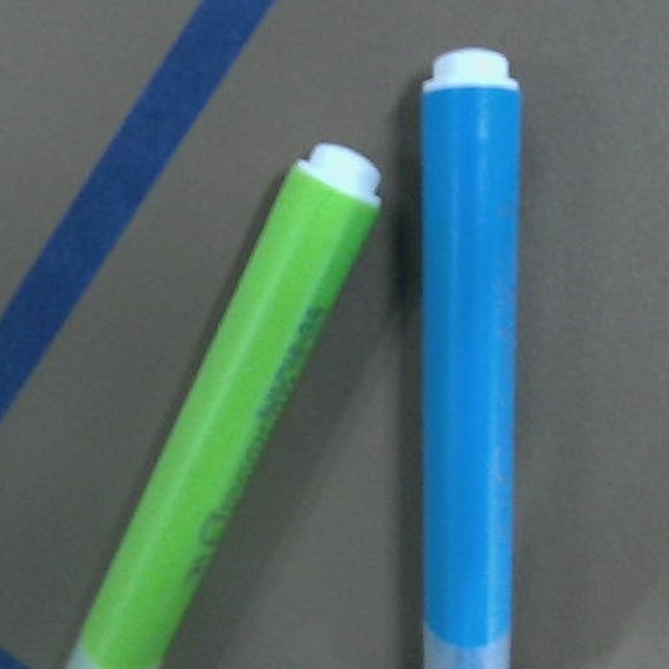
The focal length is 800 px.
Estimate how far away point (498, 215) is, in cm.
12.5
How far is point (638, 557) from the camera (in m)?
0.15
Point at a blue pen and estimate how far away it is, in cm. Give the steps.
Location: (470, 96)
Endpoints: (425, 393), (513, 393)
Apparent size = 513 - 425 = 88 px
Physical size ≈ 1.4 cm
Distance from the camera = focal length × physical size / apparent size = 800 × 1.4 / 88 = 12.7 cm
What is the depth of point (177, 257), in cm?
14.4
